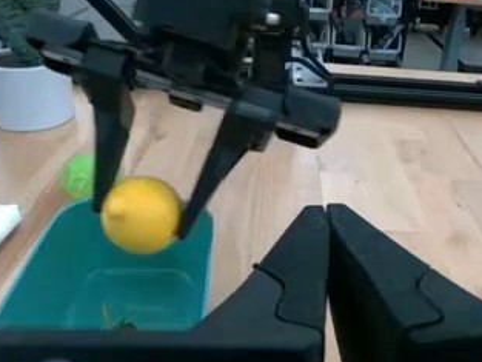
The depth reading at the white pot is 56 centimetres.
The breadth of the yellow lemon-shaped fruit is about 4 centimetres.
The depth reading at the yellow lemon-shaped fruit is 27 centimetres.
